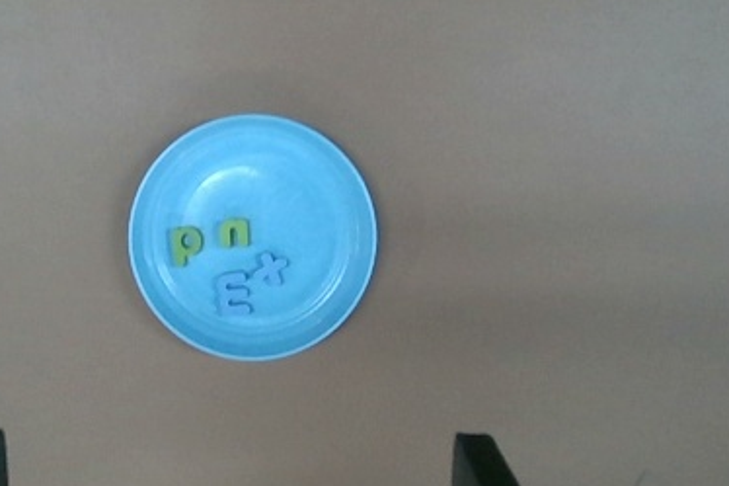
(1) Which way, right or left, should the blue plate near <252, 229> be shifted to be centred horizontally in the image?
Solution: right
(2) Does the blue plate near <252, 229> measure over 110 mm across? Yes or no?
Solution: yes
